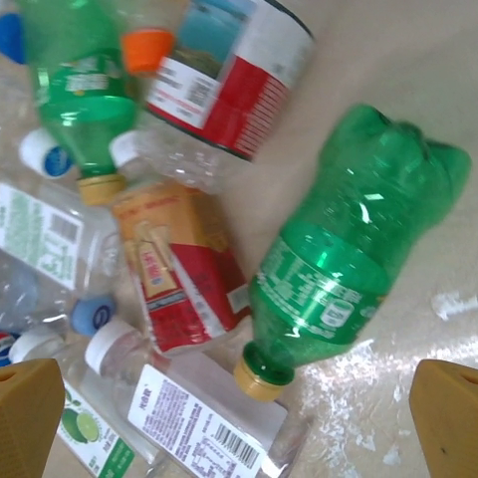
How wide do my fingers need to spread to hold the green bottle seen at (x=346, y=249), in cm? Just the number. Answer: 5.5
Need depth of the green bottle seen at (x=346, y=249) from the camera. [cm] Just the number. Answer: 16.5
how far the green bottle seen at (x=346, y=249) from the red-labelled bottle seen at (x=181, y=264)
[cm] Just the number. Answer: 8.9
